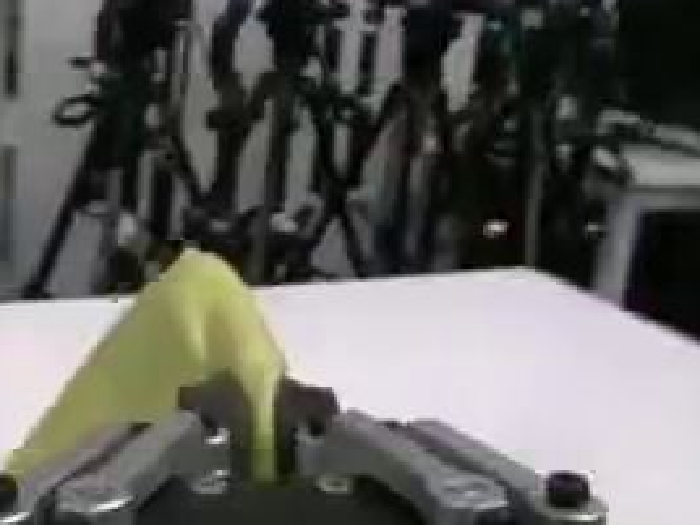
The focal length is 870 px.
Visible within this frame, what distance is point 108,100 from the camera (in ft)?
4.106

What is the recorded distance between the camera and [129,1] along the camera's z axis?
1174 mm

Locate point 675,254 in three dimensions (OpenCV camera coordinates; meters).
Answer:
(0.654, -0.022, 1.907)

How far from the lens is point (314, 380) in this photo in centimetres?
59.6

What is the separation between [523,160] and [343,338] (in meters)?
1.056

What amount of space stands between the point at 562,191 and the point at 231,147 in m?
0.654

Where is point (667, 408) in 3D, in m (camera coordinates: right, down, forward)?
(0.213, 0.098, 0.647)

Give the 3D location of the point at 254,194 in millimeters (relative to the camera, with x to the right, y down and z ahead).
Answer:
(-159, -112, 1410)

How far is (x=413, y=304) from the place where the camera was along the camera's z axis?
767 mm

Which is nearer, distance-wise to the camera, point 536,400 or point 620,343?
point 536,400

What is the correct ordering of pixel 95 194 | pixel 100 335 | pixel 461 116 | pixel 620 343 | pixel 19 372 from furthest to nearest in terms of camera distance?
pixel 461 116, pixel 95 194, pixel 620 343, pixel 100 335, pixel 19 372

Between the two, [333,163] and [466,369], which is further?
[333,163]

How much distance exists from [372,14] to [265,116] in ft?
1.189

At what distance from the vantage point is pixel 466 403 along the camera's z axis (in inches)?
23.65

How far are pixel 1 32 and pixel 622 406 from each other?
71.9 cm

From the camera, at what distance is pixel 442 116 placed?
158.4cm

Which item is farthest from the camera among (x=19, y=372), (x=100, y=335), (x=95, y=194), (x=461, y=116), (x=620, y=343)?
(x=461, y=116)

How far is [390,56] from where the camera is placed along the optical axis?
1665 millimetres

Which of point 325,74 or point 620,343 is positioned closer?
point 620,343

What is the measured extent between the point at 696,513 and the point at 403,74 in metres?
1.125

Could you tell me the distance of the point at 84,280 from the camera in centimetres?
148.2

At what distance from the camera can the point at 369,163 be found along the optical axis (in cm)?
170.4

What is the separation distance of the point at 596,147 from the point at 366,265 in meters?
0.462
